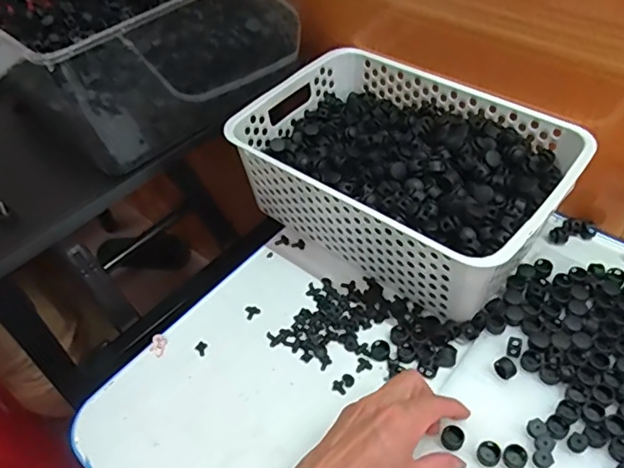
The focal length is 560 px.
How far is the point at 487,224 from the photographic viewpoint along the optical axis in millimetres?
474

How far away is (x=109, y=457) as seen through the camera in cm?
46.1

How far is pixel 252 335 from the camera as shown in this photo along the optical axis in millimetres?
530

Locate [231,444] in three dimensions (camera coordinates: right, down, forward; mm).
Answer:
(-66, 174, 464)

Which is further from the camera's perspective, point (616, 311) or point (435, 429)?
point (616, 311)

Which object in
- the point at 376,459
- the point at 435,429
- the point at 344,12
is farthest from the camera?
the point at 344,12

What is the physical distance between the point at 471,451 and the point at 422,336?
10.8 cm

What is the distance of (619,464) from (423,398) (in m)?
0.151

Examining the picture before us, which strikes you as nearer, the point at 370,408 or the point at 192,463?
the point at 370,408

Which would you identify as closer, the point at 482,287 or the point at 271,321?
the point at 482,287

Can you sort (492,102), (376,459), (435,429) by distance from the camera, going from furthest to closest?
(492,102) → (435,429) → (376,459)

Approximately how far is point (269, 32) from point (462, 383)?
1.280ft

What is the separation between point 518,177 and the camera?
52.4 centimetres

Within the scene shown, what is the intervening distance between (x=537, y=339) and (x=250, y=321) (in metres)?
0.260

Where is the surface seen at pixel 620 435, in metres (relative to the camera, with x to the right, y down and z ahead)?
(0.234, 0.153, 0.427)

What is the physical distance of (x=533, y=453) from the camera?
0.423 meters

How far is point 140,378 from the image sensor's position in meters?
0.510

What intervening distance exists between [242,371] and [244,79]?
30.7 cm

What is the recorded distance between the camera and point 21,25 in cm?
64.4

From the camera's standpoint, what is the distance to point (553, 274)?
0.530m

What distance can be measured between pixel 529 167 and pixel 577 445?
0.810 ft

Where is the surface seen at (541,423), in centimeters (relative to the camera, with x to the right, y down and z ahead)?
(17.8, 14.7, 43.7)

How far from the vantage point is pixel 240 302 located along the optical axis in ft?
1.821
